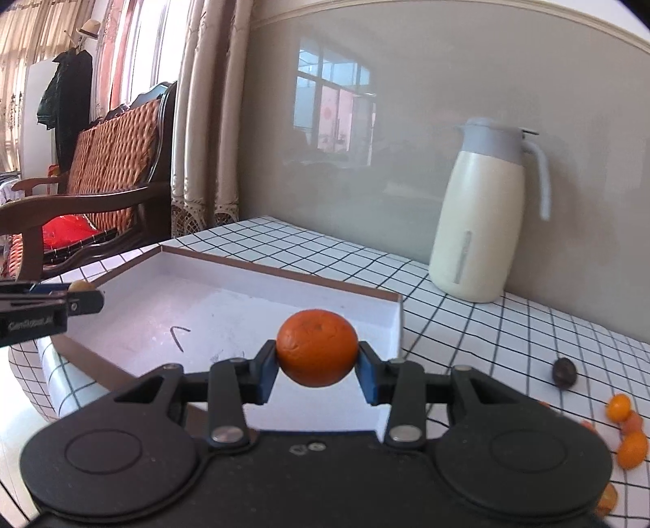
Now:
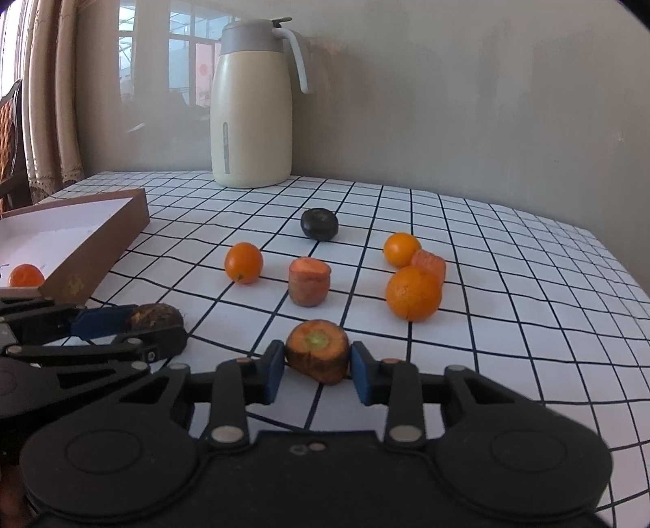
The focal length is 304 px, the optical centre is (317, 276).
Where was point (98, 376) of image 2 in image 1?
on the gripper
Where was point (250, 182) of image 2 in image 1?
[475, 297]
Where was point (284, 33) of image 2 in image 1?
[533, 149]
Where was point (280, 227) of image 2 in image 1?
[528, 367]
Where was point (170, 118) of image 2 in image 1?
[370, 188]
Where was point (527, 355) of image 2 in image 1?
out of view
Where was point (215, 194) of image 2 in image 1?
[441, 302]
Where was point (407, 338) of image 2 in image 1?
[624, 481]
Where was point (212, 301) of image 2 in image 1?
hidden
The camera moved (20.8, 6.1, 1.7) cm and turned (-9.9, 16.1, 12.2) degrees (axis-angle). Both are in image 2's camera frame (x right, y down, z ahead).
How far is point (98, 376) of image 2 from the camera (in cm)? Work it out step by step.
Match in image 1: it moves with the camera, so can't triangulate
Depth by eye ≈ 8.9 cm
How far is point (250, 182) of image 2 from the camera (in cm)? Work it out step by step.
Match in image 1: (475, 297)
Lens distortion: too large to triangulate
Depth by eye ≈ 43.4 cm
